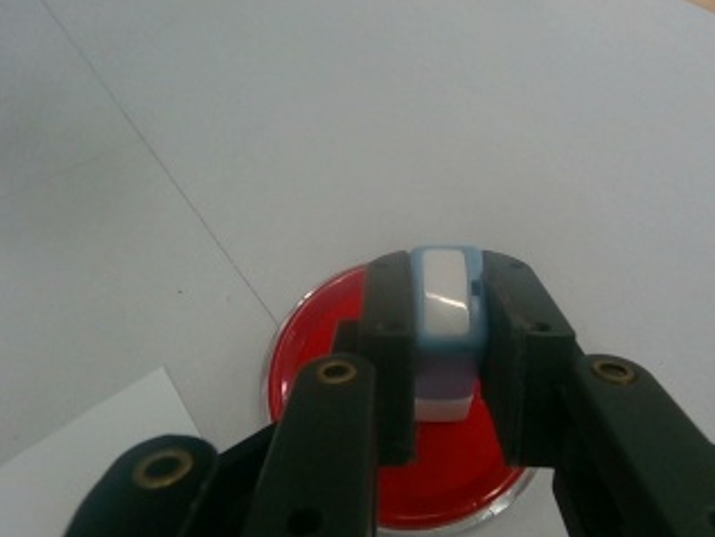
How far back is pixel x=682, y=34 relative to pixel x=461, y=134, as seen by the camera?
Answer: Around 4.0 cm
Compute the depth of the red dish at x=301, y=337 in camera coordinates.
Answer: Around 14.1 cm
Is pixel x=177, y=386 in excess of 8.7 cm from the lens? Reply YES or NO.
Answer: YES
